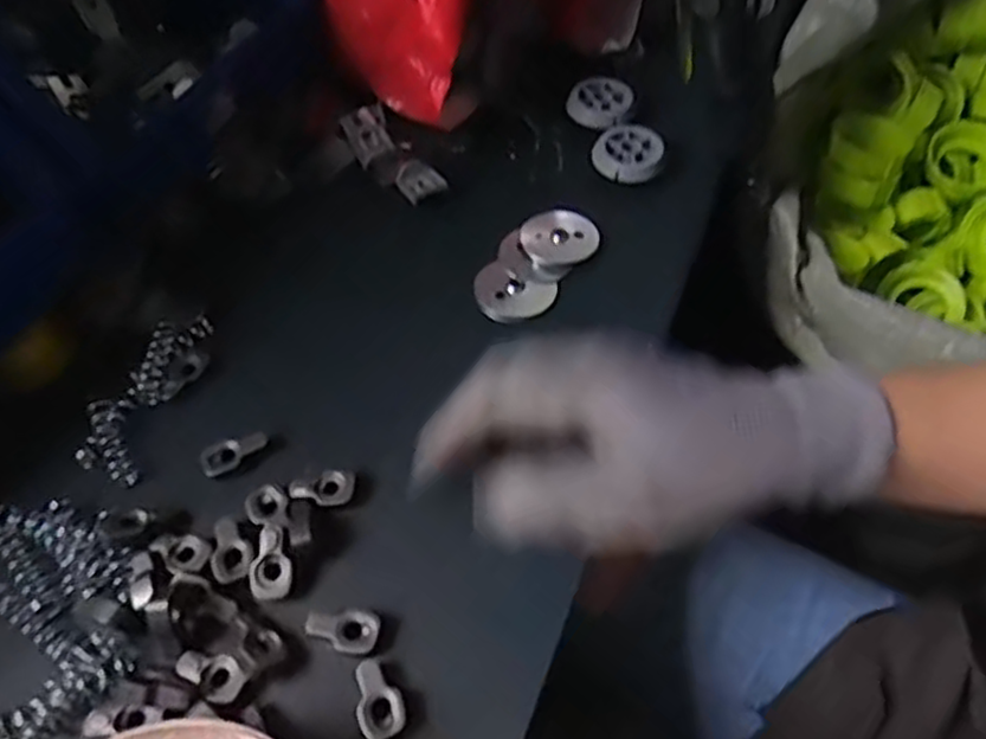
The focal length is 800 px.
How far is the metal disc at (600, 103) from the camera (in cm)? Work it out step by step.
Endpoints: (565, 103), (634, 103)
Physical span ≈ 4.7 cm
Apparent span = 634 − 565 = 69 px
Depth = focal length × physical span ÷ apparent span = 800 × 4.7 ÷ 69 = 54.5 cm
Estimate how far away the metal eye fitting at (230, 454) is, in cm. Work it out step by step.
Endpoints: (201, 466), (269, 440)
Physical span ≈ 3.6 cm
Apparent span = √((269 − 201)² + (466 − 440)²) = 73 px
Depth = focal length × physical span ÷ apparent span = 800 × 3.6 ÷ 73 = 39.5 cm
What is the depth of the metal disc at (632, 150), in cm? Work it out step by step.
Endpoints: (590, 153), (665, 153)
Physical span ≈ 4.8 cm
Apparent span = 665 − 590 = 75 px
Depth = focal length × physical span ÷ apparent span = 800 × 4.8 ÷ 75 = 51.2 cm
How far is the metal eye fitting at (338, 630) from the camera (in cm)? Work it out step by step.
Endpoints: (305, 631), (380, 631)
Physical span ≈ 3.2 cm
Apparent span = 380 − 305 = 75 px
Depth = focal length × physical span ÷ apparent span = 800 × 3.2 ÷ 75 = 34.1 cm
